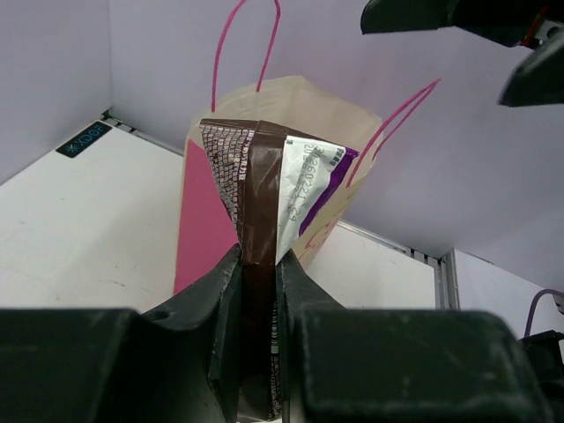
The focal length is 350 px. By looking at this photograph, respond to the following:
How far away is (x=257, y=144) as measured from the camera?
0.405ft

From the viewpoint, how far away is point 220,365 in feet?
0.24

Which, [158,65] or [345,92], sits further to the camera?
[158,65]

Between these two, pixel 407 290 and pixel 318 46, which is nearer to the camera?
pixel 318 46

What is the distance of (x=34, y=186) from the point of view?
512 mm

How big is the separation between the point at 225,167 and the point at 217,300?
57 mm

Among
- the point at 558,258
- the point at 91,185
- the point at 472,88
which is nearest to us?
the point at 472,88

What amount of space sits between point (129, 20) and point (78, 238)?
0.37 meters

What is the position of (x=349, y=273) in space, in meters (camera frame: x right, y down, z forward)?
(0.125, 0.099, 0.583)

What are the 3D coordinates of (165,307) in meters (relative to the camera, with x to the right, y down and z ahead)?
(-0.026, 0.022, 0.083)

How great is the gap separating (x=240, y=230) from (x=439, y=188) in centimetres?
58.6

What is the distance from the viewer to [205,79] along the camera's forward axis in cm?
59.9

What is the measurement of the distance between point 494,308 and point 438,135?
1.114 feet

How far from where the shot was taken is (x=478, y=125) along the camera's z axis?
529 millimetres

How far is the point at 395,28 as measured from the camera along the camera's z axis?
7.31 inches

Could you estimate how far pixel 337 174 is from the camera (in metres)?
0.13

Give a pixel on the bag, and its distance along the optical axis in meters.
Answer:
(204, 211), 0.312 meters

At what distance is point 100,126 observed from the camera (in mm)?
639
